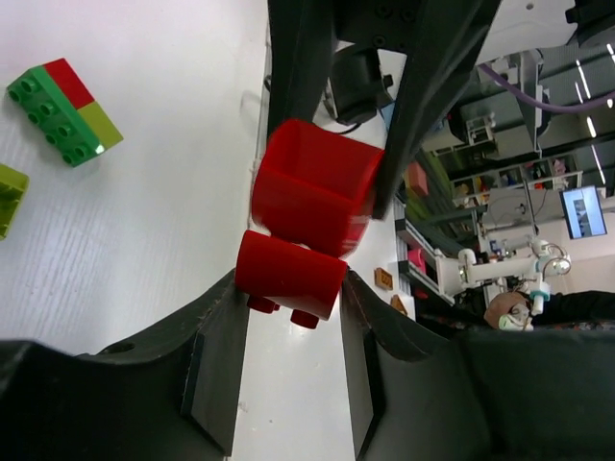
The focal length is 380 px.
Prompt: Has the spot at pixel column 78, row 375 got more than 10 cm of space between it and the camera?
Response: Nope.

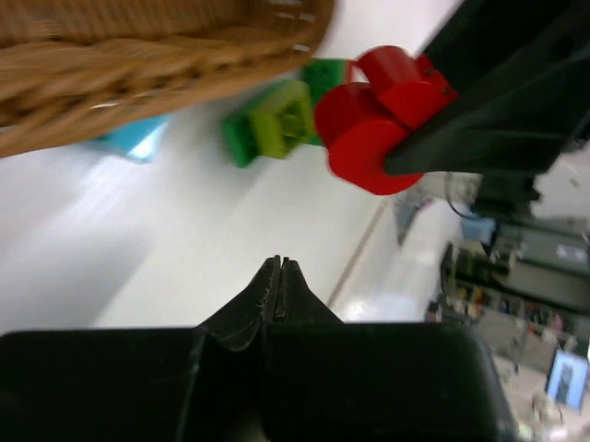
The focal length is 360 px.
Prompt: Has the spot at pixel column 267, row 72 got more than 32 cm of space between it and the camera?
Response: Nope.

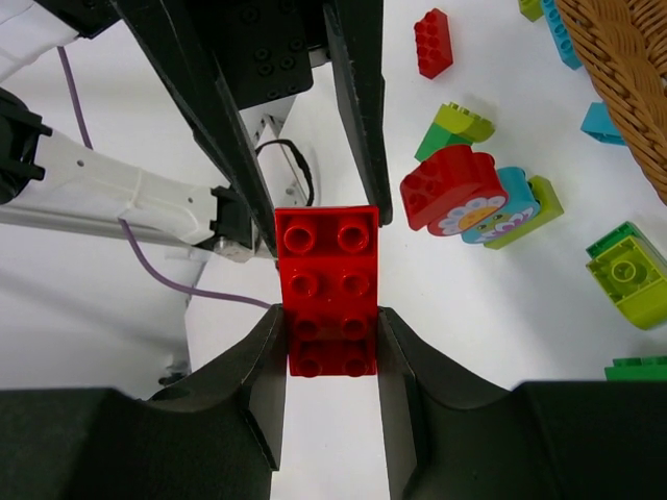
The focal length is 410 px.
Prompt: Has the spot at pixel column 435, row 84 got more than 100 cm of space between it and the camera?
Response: Nope.

